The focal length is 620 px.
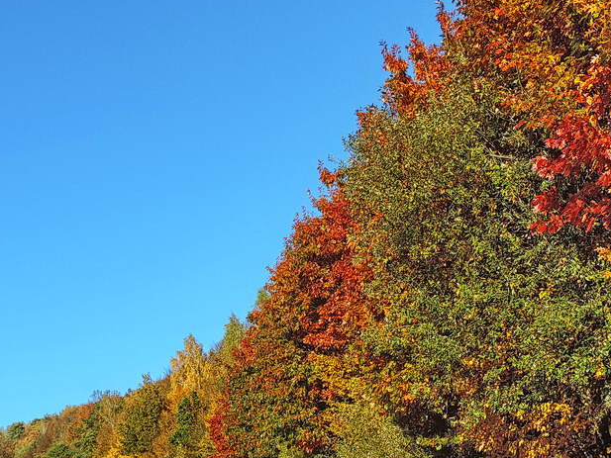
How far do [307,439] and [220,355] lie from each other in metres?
31.0

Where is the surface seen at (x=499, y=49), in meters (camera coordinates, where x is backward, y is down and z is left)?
(-13.49, -3.86, -4.21)

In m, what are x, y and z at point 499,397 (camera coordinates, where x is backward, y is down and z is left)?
(-11.24, 3.16, -3.64)

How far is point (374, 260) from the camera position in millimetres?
15167

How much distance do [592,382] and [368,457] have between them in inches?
303

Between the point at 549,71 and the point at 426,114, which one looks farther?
the point at 426,114

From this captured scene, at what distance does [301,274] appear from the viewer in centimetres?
2691

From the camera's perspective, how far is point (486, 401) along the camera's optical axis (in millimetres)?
11582

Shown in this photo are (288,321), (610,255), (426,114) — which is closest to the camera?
(610,255)

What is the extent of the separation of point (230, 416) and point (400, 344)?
2382 cm

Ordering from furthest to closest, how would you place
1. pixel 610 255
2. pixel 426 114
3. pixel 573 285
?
pixel 426 114, pixel 573 285, pixel 610 255

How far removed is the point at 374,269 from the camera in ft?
50.1

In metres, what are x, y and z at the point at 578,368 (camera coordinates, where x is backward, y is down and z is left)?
(-10.14, 2.37, -4.62)

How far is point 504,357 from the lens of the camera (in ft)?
37.9

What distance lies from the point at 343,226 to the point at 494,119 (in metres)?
11.3

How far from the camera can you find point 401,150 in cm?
1489

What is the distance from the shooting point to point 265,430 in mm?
27967

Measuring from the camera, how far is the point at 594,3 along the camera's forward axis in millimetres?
9424

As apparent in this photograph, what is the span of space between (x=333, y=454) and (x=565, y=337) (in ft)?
55.2

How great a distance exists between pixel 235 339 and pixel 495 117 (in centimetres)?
4355

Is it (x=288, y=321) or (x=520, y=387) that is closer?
(x=520, y=387)

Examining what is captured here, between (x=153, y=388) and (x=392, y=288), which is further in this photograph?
(x=153, y=388)

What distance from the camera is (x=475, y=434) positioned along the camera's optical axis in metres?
12.3
